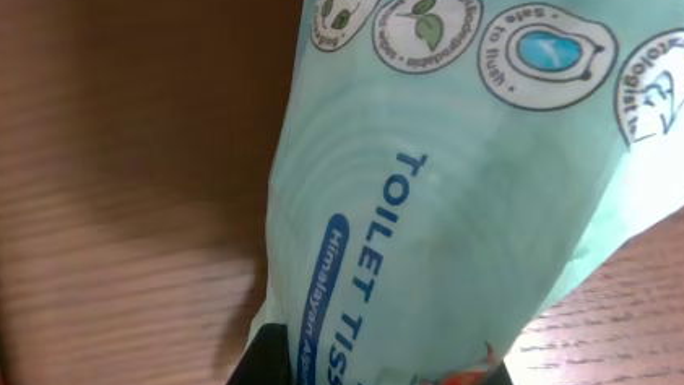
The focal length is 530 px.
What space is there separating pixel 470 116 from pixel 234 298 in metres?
0.082

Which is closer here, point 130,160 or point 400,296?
point 400,296

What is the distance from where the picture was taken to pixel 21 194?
0.119 m

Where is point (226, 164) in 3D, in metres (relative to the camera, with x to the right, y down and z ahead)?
(-0.026, -0.006, 0.118)

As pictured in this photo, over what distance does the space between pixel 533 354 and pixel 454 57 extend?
95 mm

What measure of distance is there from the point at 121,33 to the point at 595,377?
14.2cm

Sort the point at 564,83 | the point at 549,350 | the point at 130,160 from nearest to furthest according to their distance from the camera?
the point at 564,83, the point at 130,160, the point at 549,350

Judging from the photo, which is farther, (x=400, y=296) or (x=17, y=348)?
(x=17, y=348)

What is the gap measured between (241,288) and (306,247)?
5.9 cm

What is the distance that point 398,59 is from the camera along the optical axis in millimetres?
73

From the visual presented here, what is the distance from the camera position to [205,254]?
0.412ft

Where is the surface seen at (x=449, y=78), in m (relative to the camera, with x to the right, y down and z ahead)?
(0.014, -0.015, 0.071)

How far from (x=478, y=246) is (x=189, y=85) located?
0.240 ft

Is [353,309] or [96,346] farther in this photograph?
[96,346]

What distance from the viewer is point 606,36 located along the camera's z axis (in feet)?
0.231

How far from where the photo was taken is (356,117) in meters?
0.074

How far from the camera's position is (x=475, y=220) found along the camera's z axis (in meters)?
0.069

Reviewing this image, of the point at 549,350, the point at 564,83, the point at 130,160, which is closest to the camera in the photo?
the point at 564,83

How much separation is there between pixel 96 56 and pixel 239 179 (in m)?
0.041

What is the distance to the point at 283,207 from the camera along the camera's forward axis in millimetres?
79

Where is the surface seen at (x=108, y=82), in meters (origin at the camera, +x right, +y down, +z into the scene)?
(-0.052, -0.024, 0.112)

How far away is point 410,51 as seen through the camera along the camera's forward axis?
73mm

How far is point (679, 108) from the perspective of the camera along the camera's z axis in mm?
70
